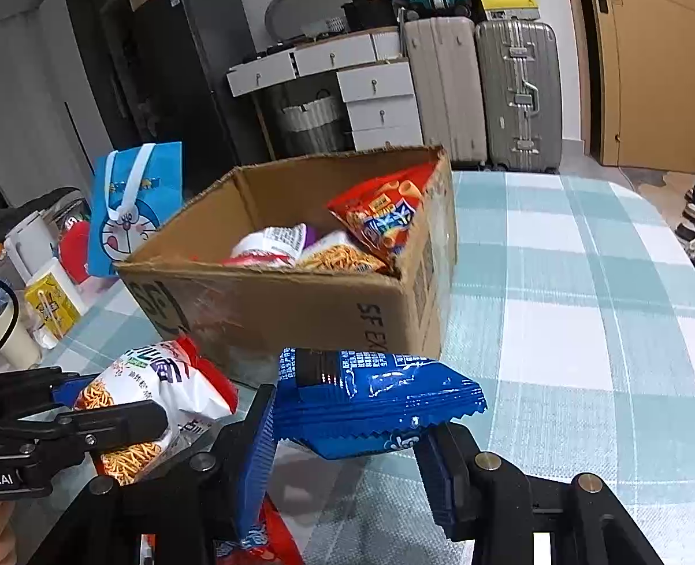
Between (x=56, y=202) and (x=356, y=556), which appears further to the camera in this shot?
(x=56, y=202)

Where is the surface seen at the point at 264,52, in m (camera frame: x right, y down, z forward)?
(-0.498, -1.410, 1.796)

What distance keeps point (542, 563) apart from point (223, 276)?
22.2 centimetres

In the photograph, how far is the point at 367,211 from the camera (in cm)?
25.6

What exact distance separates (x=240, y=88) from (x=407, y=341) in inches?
86.54

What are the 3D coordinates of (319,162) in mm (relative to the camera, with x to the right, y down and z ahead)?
(-24, -108, 305)

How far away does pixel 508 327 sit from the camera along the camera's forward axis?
25.0cm

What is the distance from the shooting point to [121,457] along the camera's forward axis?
5.62 inches

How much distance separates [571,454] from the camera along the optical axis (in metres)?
0.16

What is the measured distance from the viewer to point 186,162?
2392mm

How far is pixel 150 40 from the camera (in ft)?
5.73

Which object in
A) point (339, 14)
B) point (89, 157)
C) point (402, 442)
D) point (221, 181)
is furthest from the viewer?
point (89, 157)

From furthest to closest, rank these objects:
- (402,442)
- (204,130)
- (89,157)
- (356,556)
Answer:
(89,157) > (204,130) > (356,556) > (402,442)

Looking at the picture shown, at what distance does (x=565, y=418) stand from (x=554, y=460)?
0.099 feet

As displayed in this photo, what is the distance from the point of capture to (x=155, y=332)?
0.36 meters

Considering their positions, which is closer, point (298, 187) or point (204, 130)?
point (298, 187)

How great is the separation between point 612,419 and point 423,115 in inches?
71.21

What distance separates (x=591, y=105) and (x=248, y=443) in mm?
2469

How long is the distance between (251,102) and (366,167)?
223.9 cm

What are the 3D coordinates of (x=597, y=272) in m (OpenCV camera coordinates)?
(0.235, -0.014, 0.274)

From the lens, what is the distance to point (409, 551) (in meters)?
0.14

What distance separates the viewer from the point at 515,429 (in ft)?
0.60
